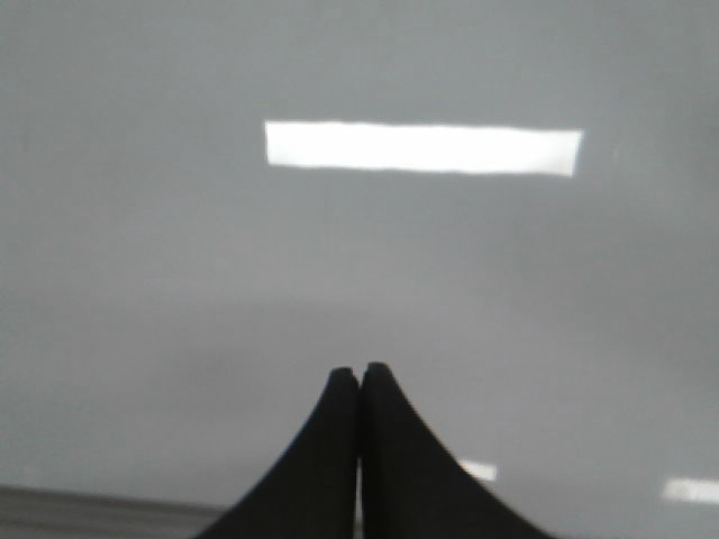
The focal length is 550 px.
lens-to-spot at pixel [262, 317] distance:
20.3 cm
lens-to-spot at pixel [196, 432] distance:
19.3 cm
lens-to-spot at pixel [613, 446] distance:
19.3 cm
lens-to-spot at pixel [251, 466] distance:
19.1 cm
